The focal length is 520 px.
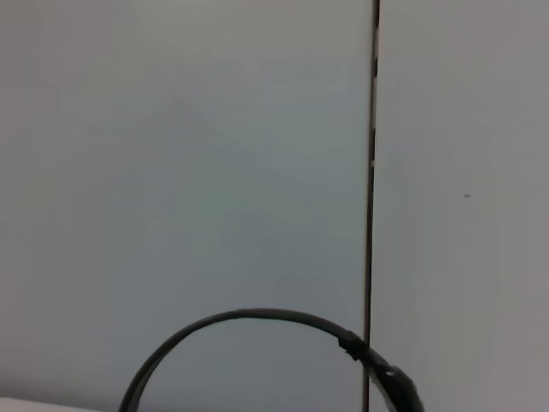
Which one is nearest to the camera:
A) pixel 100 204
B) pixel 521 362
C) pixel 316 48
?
pixel 521 362

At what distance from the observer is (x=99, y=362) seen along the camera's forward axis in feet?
1.641

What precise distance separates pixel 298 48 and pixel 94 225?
0.834 feet

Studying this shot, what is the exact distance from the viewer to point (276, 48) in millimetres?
455

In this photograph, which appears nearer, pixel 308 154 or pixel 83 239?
pixel 308 154

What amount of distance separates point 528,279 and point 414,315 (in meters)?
0.090

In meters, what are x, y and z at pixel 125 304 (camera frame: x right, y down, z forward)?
(-0.146, 0.092, 0.492)

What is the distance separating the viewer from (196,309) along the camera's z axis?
0.471 m

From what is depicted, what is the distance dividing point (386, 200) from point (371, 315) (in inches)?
3.77

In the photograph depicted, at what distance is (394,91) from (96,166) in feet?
0.939

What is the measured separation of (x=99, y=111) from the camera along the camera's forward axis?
1.649 feet

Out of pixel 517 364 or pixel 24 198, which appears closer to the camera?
pixel 517 364

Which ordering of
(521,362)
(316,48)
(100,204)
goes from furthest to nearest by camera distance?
(100,204), (316,48), (521,362)

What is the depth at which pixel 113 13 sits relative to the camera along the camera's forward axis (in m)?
0.500

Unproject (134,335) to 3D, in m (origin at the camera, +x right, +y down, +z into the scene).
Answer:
(-0.137, 0.120, 0.489)

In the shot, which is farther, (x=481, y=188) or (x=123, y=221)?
(x=123, y=221)

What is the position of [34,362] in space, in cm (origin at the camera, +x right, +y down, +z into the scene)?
(-24.4, 15.5, 52.2)

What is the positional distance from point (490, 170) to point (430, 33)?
0.120 metres

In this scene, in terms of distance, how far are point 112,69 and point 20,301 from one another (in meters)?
0.250

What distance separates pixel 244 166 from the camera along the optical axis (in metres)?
0.461

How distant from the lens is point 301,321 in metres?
0.444

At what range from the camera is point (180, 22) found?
481 millimetres

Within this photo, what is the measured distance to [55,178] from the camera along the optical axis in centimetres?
51.7
